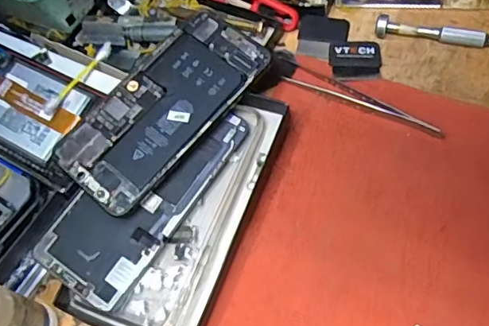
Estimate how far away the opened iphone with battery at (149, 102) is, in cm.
34.8
